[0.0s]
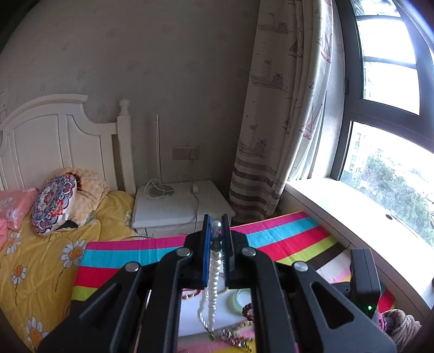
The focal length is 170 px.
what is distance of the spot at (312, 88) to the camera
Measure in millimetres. The spot at (312, 88) sits about 480 millimetres away.
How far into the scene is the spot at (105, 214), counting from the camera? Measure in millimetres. Estimated at 727 millimetres.
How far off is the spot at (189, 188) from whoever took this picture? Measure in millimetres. Its depth is about 1053 millimetres.
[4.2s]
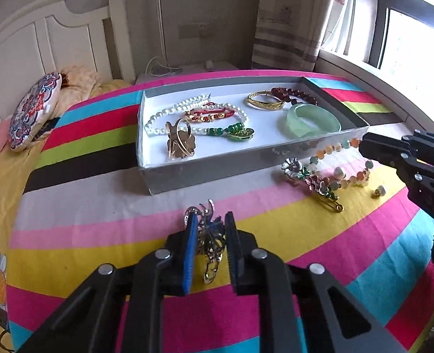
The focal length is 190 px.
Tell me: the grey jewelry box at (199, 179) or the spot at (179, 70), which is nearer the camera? The nearer one is the grey jewelry box at (199, 179).
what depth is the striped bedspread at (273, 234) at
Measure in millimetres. Looks like 139 millimetres.
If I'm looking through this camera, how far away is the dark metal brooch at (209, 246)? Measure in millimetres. The dark metal brooch at (209, 246) sits about 115 millimetres away.
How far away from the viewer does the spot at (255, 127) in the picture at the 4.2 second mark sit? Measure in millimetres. Roughly 228 millimetres from the viewpoint.
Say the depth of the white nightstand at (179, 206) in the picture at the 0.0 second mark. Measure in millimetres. I'd estimate 864 millimetres.
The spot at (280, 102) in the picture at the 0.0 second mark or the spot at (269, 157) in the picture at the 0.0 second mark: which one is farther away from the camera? Looks like the spot at (269, 157) in the picture at the 0.0 second mark.
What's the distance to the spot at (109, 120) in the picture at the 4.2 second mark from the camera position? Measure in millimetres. Its depth is about 255 millimetres.
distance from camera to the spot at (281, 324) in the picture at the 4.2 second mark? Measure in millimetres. The camera is 41 millimetres from the spot at (281, 324) in the picture at the 4.2 second mark.
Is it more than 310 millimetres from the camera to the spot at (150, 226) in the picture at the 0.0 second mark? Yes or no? Yes.
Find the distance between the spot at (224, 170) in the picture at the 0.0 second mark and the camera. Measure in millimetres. Its depth is about 1215 millimetres.
